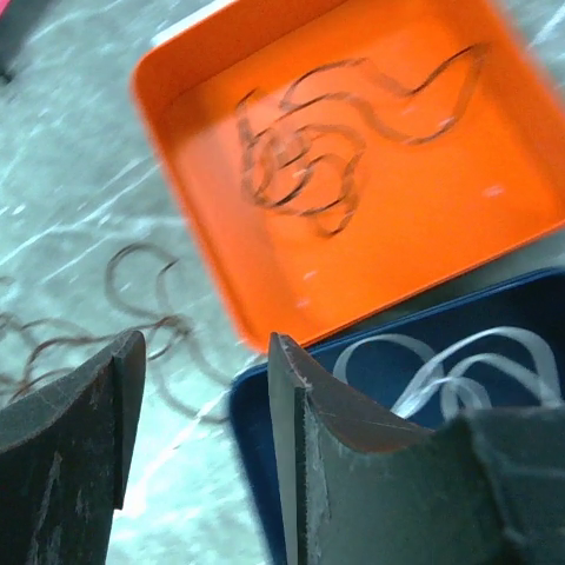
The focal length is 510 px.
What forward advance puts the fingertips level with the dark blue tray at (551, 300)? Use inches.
~2.9 inches
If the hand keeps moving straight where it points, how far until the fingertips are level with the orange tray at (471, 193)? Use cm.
~14.3 centimeters
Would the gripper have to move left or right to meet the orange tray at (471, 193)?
right
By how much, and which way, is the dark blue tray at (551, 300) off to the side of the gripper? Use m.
right by 0.167 meters
